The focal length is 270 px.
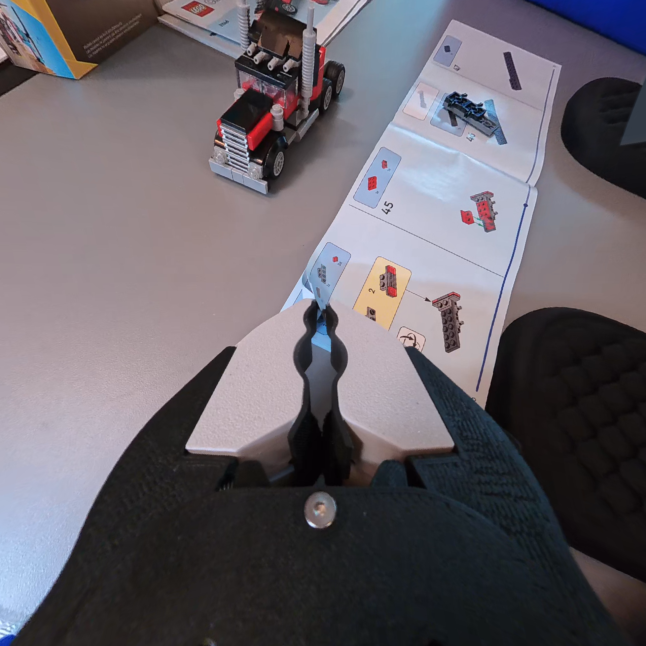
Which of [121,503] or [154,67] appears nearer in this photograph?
[121,503]

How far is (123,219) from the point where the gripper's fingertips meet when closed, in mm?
131

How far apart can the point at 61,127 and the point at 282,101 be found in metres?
0.150

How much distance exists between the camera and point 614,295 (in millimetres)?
189

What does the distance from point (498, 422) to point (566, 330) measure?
0.069m

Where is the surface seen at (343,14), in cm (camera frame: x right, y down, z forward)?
(2.0, -30.0, 26.4)

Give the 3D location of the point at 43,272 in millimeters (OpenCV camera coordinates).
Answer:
(-150, -27, 146)

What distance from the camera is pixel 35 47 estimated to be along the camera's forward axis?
0.178 meters

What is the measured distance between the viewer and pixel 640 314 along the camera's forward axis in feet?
0.610

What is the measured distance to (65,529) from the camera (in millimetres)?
111

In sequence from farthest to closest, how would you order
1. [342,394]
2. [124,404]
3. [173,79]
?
[173,79] → [124,404] → [342,394]

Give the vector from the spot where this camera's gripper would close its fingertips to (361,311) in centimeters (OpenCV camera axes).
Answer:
(2.4, 0.3, 1.7)

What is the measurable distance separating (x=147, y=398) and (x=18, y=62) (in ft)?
0.848

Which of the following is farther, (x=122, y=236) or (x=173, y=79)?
(x=173, y=79)

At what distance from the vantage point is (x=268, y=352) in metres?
0.092

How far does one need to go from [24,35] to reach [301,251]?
225 mm

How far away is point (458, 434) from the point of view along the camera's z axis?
66mm

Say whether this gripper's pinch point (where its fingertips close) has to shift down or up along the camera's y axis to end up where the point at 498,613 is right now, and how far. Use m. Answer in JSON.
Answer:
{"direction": "down", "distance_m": 0.051}

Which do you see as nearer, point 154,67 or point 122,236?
point 122,236

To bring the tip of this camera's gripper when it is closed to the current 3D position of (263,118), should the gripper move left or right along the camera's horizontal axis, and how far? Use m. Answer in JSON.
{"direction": "left", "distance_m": 0.034}

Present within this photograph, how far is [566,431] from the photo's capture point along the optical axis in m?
0.133

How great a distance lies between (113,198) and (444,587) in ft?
0.740

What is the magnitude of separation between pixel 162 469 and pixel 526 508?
0.075 m

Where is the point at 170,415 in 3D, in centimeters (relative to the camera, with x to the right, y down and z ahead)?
(-4.0, 2.4, 7.1)

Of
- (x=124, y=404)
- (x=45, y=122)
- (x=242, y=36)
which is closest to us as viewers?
(x=124, y=404)

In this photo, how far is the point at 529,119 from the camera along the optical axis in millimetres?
246

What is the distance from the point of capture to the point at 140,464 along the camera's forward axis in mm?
60
